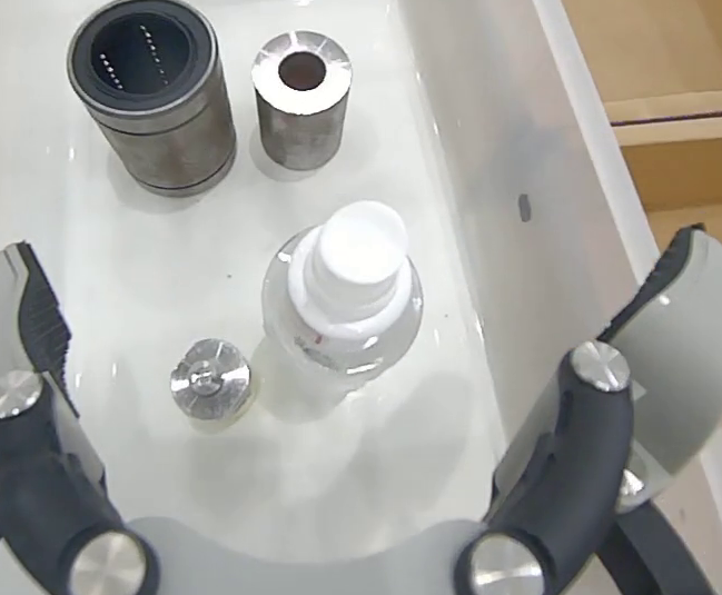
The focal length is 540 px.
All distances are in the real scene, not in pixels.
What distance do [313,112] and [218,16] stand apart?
11.1 centimetres

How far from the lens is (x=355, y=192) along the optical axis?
0.24 metres

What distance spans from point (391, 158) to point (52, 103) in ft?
0.53

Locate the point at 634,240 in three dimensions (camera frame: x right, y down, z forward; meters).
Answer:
(0.070, -0.014, 0.139)

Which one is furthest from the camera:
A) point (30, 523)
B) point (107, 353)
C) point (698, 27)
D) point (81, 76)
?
point (698, 27)

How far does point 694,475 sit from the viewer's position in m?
0.13

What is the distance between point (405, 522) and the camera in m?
0.21

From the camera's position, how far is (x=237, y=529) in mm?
209

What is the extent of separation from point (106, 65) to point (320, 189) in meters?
0.10

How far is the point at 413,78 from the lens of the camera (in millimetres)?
252

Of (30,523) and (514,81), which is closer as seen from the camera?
(30,523)

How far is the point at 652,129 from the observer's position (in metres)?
0.18

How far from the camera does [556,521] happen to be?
2.89 inches

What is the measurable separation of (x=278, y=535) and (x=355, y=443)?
0.141 feet

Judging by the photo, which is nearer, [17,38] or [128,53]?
[128,53]

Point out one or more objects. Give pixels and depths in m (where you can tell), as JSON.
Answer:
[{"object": "smaller steel sleeve", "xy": [299, 98], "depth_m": 0.189}, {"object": "large dark bearing cylinder", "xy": [152, 89]}, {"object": "white cap", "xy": [349, 298]}, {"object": "clear plastic bin", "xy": [541, 13]}]

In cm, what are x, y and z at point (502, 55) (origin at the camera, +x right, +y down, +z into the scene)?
(5.0, -8.6, 18.0)

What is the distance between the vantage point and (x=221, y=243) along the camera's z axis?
227 millimetres
